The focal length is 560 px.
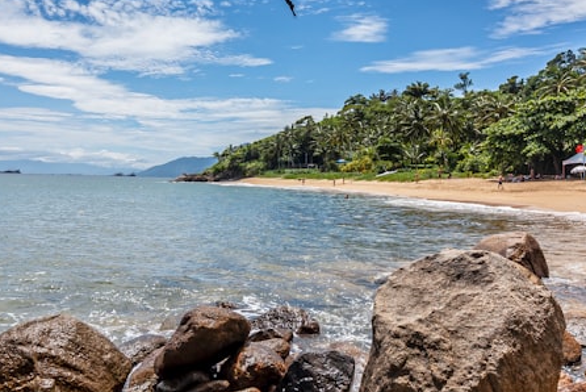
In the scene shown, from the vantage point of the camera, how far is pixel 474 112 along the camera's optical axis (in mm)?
65006

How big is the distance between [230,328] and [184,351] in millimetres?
702

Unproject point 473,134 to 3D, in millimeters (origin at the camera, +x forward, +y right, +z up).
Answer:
(66220, 20441, 7339)

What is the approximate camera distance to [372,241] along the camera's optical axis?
22247 millimetres

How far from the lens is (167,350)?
7.66 meters

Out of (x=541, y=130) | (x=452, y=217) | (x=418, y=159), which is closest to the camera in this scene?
(x=452, y=217)

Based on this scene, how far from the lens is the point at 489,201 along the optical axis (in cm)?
4112

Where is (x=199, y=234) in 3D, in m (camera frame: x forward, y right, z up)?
(24.87, -4.27, -1.63)

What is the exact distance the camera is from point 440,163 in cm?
6536

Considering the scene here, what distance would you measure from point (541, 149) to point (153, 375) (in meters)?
45.6

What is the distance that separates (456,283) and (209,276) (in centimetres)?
1110

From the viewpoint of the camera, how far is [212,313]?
7864 millimetres

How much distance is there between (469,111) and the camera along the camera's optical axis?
66596 mm

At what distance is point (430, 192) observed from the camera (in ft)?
163

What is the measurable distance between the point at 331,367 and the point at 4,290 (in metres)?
9.33

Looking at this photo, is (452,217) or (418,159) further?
(418,159)

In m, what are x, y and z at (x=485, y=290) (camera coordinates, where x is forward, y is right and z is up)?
(4.85, 1.54, -0.74)

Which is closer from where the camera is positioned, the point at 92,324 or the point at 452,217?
the point at 92,324

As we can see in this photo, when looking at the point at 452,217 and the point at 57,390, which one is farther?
the point at 452,217

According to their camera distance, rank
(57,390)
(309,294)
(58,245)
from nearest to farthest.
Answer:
1. (57,390)
2. (309,294)
3. (58,245)

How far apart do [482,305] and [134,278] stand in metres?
11.7

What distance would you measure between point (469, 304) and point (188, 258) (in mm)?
14350

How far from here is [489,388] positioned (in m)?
4.42
